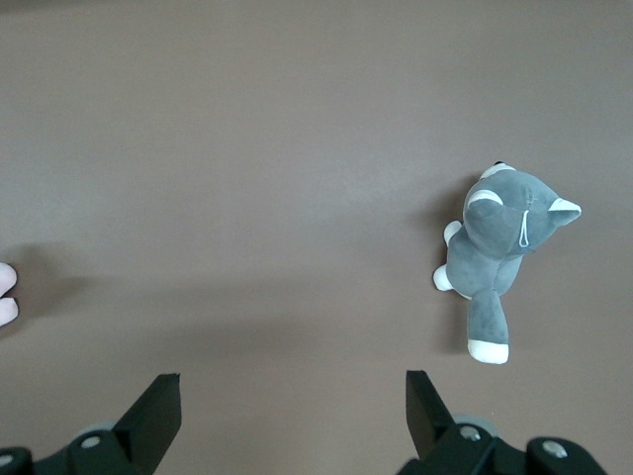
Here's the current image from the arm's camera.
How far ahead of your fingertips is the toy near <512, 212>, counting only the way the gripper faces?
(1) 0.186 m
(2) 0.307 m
2
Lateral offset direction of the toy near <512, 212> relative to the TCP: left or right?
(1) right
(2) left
1
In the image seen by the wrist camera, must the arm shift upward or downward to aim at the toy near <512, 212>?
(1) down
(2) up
2
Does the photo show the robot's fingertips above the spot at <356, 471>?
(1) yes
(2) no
1
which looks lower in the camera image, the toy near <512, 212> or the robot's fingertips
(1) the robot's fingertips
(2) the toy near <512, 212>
1
